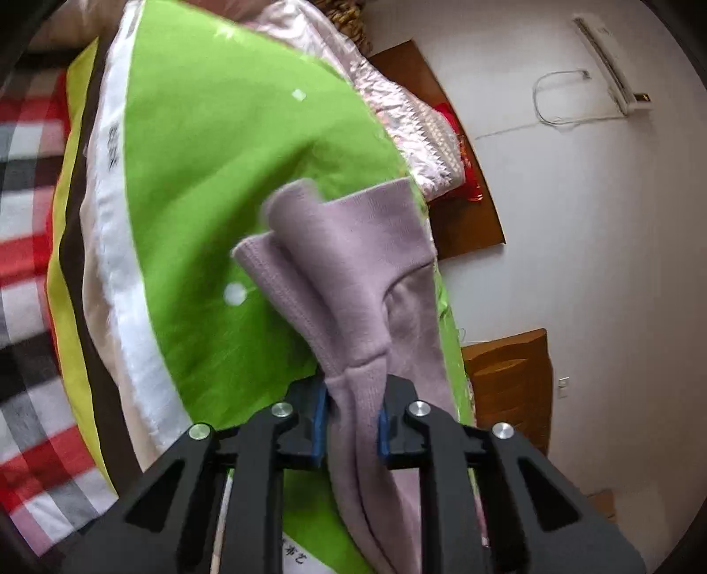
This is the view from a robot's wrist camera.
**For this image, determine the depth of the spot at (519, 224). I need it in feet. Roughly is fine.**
Approx. 5 ft

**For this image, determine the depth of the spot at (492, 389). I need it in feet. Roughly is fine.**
Approx. 5 ft

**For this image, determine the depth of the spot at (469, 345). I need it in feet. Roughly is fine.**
Approx. 6 ft

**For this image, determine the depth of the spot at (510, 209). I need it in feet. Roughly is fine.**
Approx. 5 ft

